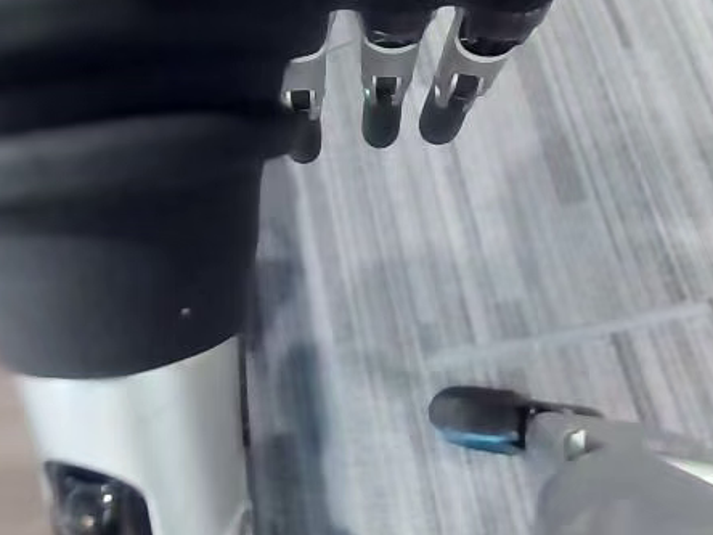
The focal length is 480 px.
1. delta depth the spot at (615, 174) vs the spot at (551, 511)?
0.362 m.
2. What is the depth value of the spot at (567, 397)?
0.565 m.
3. Please estimate how far the spot at (240, 47) lies from the spot at (400, 495).
0.615 m.
